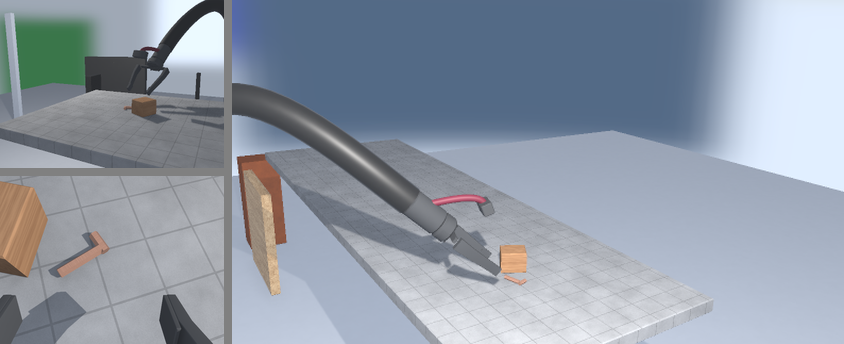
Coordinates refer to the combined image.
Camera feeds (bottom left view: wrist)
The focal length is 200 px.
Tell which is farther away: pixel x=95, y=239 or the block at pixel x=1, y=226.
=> Pixel x=95, y=239, I'd say.
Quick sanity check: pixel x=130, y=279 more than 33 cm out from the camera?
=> nope
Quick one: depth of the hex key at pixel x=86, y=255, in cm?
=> About 16.4 cm from the camera.
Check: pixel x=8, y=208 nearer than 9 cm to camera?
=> nope
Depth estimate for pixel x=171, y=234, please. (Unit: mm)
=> It's about 185 mm away.
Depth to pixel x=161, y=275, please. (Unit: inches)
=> Depth: 6.7 in.
